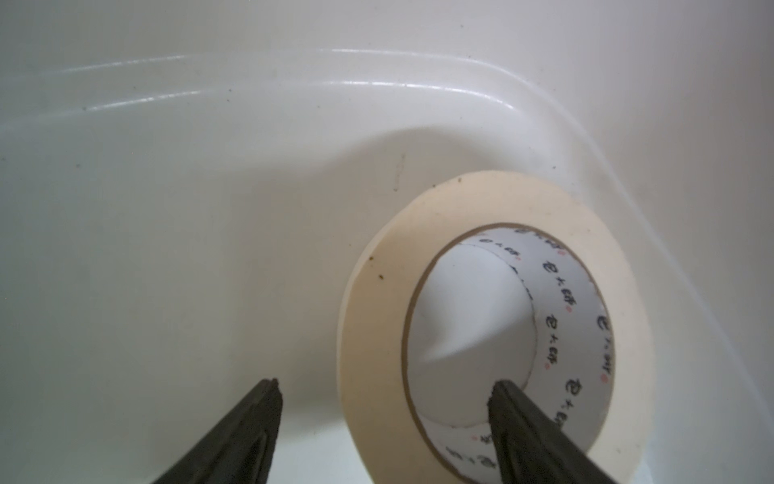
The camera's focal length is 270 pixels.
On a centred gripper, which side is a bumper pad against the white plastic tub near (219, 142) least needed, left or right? Right.
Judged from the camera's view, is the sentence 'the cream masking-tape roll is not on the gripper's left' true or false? True.
